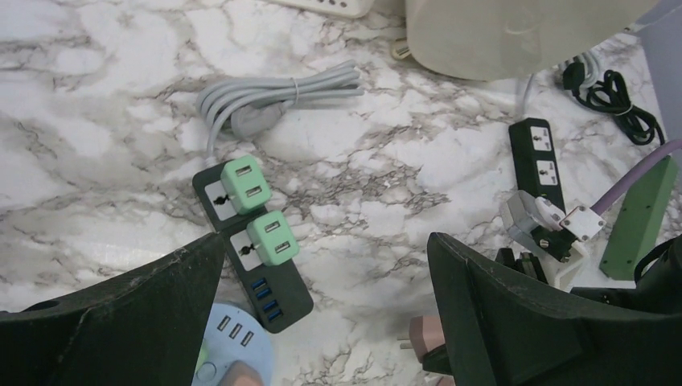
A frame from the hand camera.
From the black power strip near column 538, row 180, is the gripper toward the left or right edge of the image?
left
Horizontally, does moving the gripper right lead away from the teal cube plug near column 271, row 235?
yes
The black power strip is staying where it is; to get the teal cube plug there, must it go farther from the camera or closer to it?
farther
